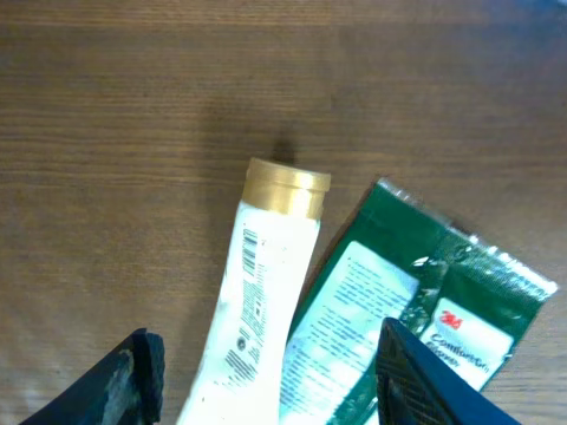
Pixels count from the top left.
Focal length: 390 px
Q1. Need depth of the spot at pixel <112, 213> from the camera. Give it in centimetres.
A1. 25.1

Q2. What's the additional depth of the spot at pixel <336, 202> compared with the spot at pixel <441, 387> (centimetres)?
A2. 19.4

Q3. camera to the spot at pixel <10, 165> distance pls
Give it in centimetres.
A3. 24.5

